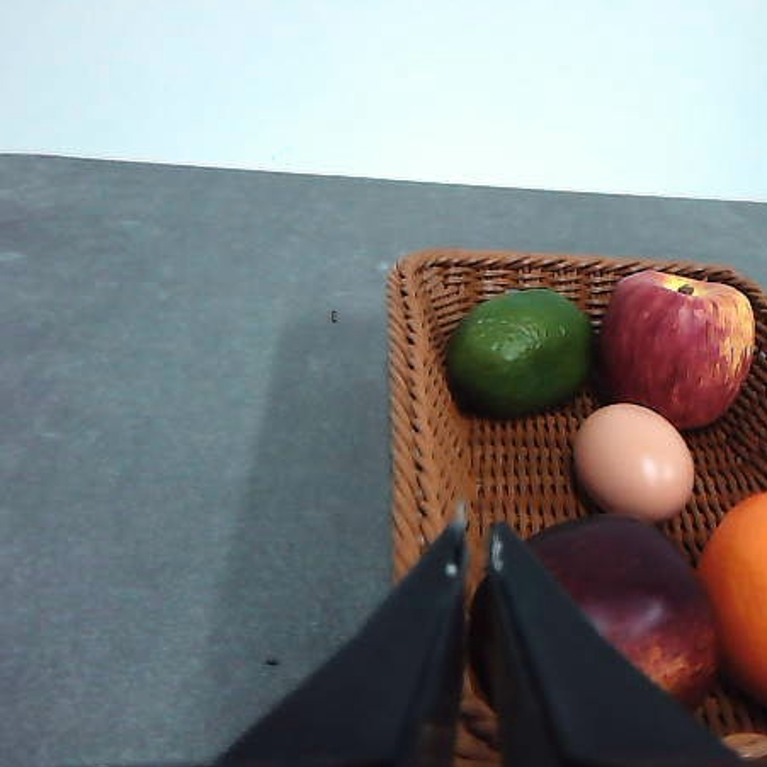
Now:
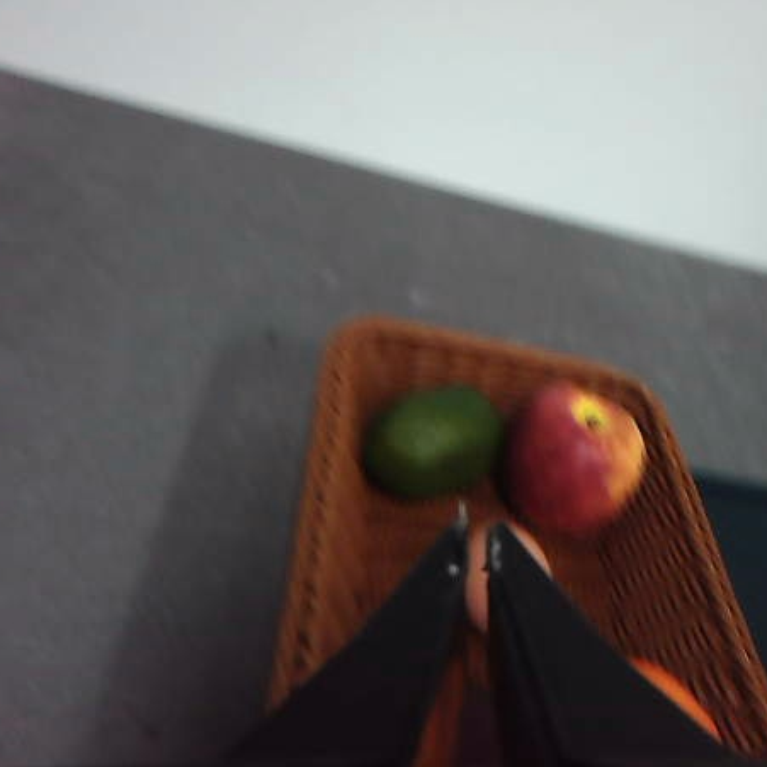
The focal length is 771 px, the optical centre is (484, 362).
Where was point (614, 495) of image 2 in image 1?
[731, 360]
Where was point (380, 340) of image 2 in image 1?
[441, 264]
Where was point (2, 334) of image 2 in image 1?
[66, 342]
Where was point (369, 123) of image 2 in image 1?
[395, 137]
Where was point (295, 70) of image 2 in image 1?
[314, 99]
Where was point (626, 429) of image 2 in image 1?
[729, 292]
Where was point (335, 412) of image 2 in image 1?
[411, 319]
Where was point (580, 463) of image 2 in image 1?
[686, 331]
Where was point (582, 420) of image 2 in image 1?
[677, 289]
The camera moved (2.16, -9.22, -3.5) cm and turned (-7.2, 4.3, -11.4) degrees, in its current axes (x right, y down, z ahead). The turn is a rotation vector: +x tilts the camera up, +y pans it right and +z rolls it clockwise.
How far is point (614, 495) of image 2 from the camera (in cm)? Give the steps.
Same point in image 1: (731, 360)
Lens distortion: small
Without the rotation = (731, 360) rotated by (7.2, -4.3, 11.4) degrees = (675, 307)
Disparity in y = 307 - 495 = -188 px
Pixels from centre = 307 - 362 = -55 px
Depth = (focal length × move down - pixels from centre × move ahead) / disparity = (771 × (-9.22) - (-55) × (-3.5)) / (-188) = (-7108.62 - 192.5) / (-188) = -7301.12 / (-188) = 38.8 cm
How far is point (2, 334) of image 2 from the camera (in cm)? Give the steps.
Same point in image 1: (66, 342)
Lens distortion: small
Without the rotation = (66, 342) rotated by (7.2, -4.3, 11.4) degrees = (3, 148)
Disparity in y = 148 - 334 = -186 px
Pixels from centre = 148 - 362 = -214 px
Depth = (focal length × move down - pixels from centre × move ahead) / disparity = (771 × (-9.22) - (-214) × (-3.5)) / (-186) = (-7108.62 - 749) / (-186) = -7857.62 / (-186) = 42.2 cm
